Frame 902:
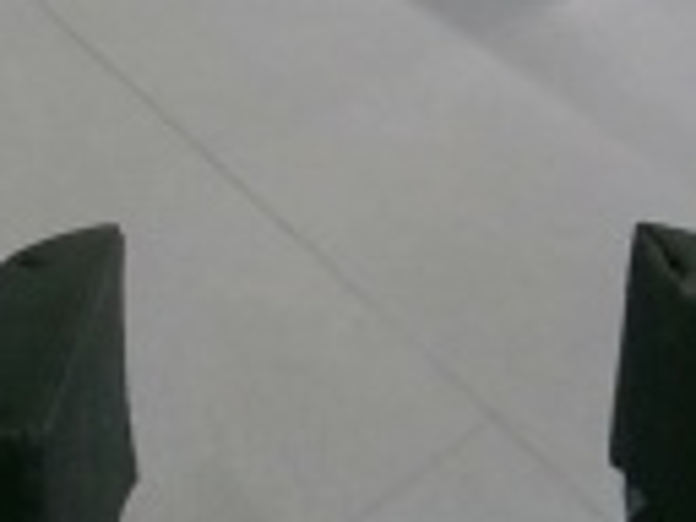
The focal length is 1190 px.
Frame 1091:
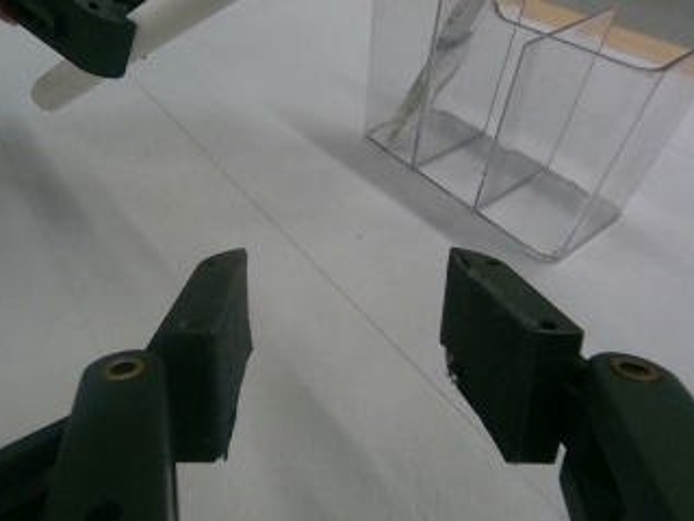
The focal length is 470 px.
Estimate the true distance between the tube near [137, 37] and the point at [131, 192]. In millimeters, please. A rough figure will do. ~105 mm
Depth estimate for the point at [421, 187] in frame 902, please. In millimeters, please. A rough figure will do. ~205 mm
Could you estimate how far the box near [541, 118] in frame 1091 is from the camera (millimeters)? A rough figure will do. ~180 mm
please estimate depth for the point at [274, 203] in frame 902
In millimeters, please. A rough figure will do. ~200 mm
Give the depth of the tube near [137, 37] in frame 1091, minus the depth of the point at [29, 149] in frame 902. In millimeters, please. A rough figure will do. -62 mm
